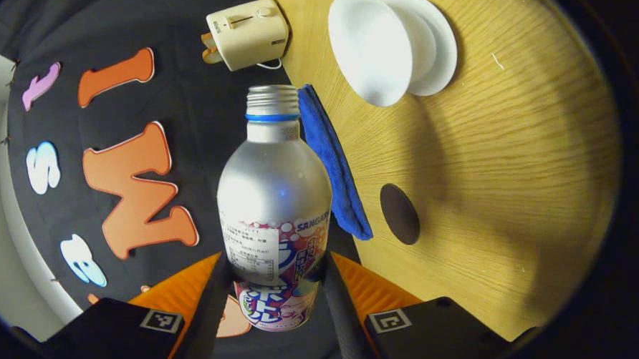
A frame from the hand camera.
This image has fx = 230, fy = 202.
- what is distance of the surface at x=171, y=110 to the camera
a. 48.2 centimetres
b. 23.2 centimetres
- a
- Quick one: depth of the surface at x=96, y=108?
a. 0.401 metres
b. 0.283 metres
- a
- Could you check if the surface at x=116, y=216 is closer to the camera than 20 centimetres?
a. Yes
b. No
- b
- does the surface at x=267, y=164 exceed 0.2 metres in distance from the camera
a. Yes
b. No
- b
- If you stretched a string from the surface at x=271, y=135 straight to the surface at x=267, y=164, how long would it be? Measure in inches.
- 0.6 inches
